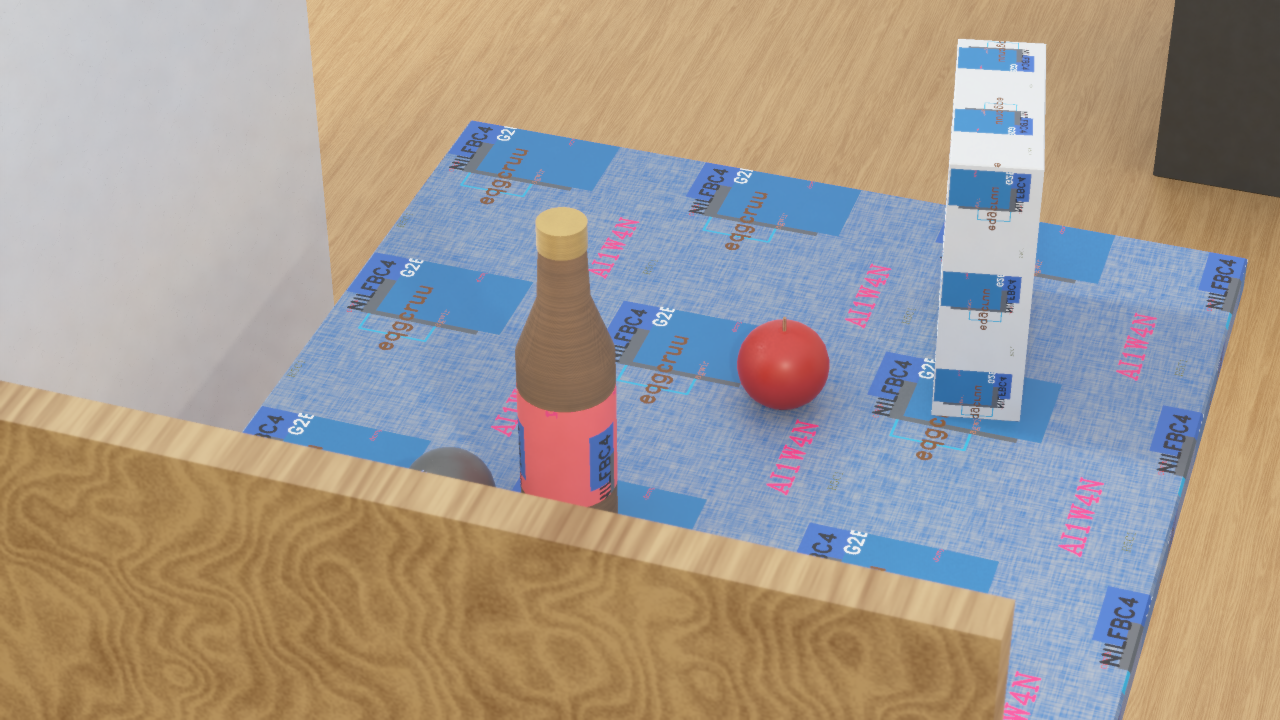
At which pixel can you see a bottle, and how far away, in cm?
(566, 376), 158.8 cm

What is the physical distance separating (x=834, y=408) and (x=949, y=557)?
162mm

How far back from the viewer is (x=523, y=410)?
1.62 m

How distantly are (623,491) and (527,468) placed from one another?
0.10 m

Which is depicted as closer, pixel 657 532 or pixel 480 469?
pixel 657 532

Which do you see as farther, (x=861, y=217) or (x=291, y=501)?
(x=861, y=217)

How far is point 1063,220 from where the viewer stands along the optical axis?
3.61m

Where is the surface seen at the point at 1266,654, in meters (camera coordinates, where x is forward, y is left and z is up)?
(2.938, -0.680, -0.320)

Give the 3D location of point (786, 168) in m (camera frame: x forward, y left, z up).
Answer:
(3.718, -0.201, 0.263)

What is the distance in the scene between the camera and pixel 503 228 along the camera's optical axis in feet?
6.44

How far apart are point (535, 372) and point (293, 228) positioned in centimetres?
60.1

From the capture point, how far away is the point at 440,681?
95.0cm

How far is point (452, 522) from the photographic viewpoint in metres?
0.90

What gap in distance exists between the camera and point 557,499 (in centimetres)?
164.3

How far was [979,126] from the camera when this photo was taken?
5.572ft

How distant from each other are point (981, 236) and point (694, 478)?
23.9cm

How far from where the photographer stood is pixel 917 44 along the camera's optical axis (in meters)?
3.98

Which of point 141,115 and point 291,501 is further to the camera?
point 141,115
